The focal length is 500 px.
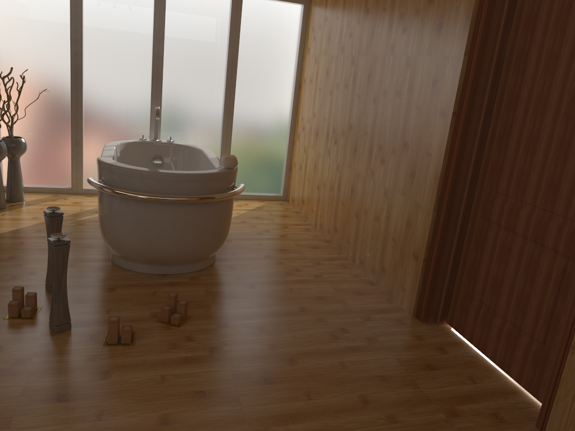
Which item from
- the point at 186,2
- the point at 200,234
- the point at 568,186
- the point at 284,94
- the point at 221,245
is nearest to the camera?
the point at 568,186

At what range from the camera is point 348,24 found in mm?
3909

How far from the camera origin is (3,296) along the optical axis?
2649mm

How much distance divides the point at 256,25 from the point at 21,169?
8.33 ft

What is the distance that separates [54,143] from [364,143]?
2.84 m

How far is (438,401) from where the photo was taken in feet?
7.16

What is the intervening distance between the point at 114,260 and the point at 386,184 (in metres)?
1.84

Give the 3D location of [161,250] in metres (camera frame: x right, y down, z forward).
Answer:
(-0.75, 0.21, 2.98)

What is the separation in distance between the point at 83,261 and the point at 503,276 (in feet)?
8.17

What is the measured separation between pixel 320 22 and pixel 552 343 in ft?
11.1

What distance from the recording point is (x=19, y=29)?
4.20 metres

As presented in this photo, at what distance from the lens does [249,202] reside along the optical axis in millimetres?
5085

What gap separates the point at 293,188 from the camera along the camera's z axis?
5.11 m

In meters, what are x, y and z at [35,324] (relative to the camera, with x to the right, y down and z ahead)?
(-1.23, 0.53, 2.42)

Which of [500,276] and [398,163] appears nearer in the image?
[500,276]

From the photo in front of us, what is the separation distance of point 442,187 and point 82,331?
2.01 meters

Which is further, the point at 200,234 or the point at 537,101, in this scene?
the point at 200,234

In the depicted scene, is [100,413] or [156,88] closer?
[100,413]

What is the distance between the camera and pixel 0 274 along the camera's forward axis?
2892 millimetres

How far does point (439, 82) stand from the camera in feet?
9.01

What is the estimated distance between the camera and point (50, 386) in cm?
199

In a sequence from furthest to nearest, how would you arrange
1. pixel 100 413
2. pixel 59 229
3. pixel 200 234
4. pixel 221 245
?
pixel 221 245 → pixel 200 234 → pixel 59 229 → pixel 100 413

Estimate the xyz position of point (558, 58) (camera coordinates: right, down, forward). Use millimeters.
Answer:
(1187, -687, 2181)
